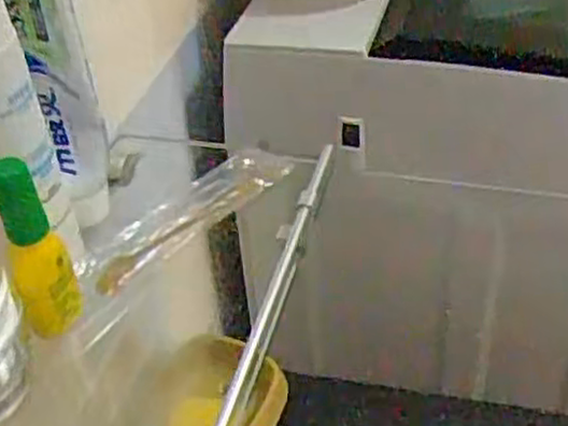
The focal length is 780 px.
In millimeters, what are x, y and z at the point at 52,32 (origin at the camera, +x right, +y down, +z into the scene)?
(-117, -91, 401)

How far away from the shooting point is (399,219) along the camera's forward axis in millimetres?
696

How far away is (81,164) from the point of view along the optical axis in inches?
17.42

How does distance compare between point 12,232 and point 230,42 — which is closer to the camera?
point 12,232

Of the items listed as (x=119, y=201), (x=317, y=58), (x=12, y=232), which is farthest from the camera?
(x=317, y=58)

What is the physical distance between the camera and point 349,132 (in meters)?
0.66

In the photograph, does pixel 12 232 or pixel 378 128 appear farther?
pixel 378 128

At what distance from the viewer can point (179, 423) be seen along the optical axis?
2.112 feet

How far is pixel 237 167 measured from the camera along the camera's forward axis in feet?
1.62

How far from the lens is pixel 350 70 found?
61.9cm

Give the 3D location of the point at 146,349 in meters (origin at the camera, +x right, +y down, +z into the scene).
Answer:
(-0.113, 0.112, 0.652)

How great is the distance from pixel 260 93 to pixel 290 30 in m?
0.07

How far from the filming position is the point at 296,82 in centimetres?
63.0

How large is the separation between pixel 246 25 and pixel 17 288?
1.160 feet

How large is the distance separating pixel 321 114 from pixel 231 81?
0.256 feet

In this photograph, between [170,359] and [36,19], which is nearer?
[36,19]

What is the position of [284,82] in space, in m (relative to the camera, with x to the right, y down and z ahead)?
(0.001, -0.105, 0.631)

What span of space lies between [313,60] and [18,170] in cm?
32.1

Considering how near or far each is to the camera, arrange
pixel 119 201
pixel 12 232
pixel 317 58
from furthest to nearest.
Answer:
pixel 317 58 → pixel 119 201 → pixel 12 232

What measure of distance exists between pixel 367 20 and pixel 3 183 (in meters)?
0.43

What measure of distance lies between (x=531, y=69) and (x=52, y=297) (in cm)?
40.4

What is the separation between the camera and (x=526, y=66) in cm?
59.8

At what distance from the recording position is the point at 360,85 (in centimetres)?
62.7
